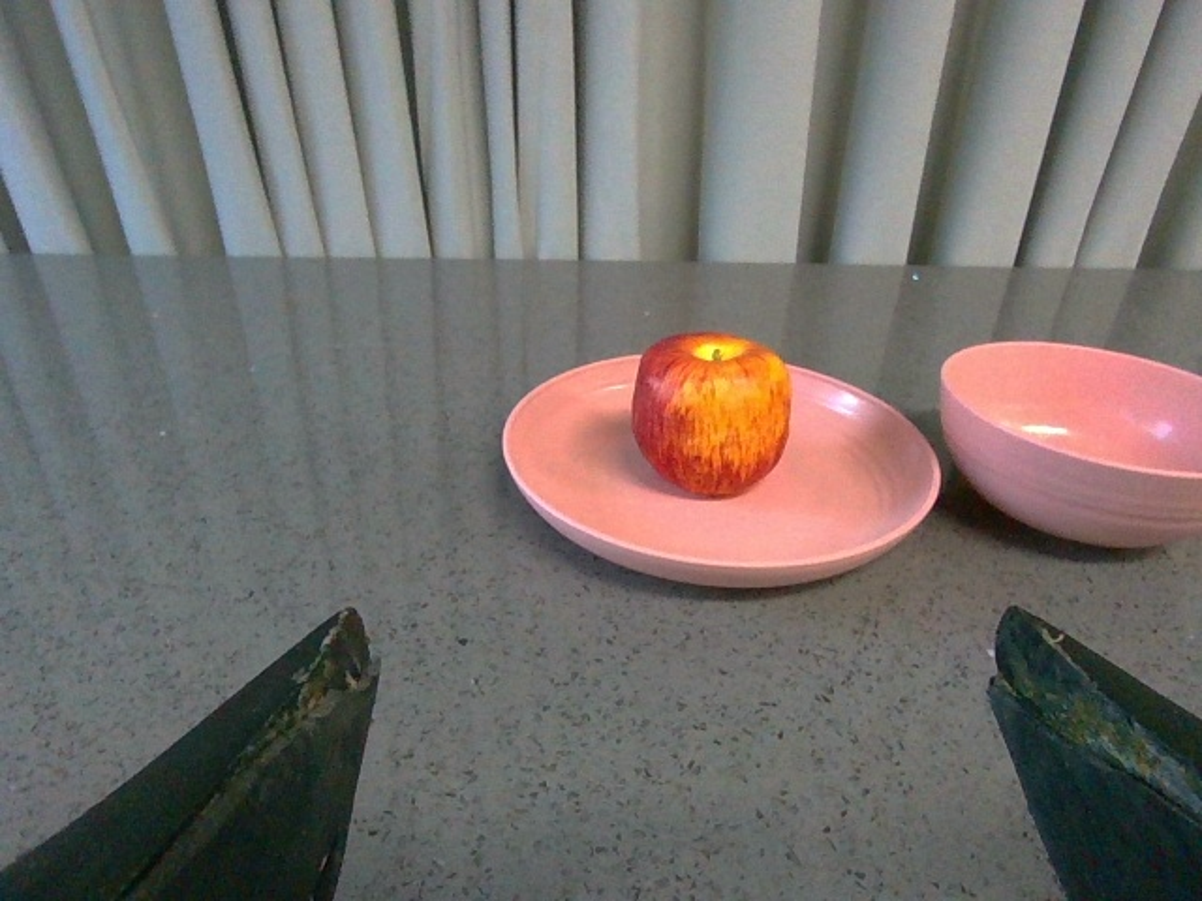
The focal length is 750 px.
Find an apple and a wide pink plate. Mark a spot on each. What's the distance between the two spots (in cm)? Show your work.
Apple: pixel (710, 402), depth ≈ 30.7 cm
Wide pink plate: pixel (853, 483), depth ≈ 34.9 cm
Difference across the image ≈ 8.0 cm
Depth difference = 34.9 − 30.7 = 4.2 cm
Total distance = √(difference across the image² + depth difference²) = √(8.0² + 4.2²) = 9.0 cm
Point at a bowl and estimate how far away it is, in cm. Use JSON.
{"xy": [1045, 398], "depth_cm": 37.6}
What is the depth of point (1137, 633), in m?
0.278
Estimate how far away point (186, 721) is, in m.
0.234
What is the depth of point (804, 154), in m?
0.673
